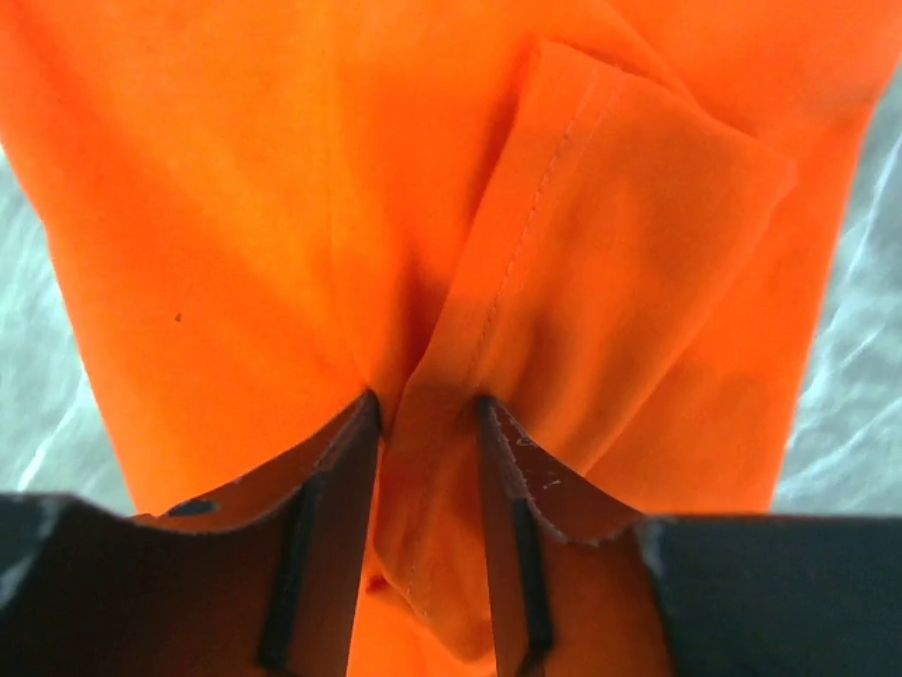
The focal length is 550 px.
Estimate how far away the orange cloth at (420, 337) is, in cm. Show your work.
Real span ≈ 19.0 cm
Opposite edges: (78, 337), (809, 337)
Apparent span = 809 - 78 = 731 px
Depth = focal length * real span / apparent span = 550 * 19.0 / 731 = 14.3 cm
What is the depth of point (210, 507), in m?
0.074
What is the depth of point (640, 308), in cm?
13.9
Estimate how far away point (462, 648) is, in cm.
17.0
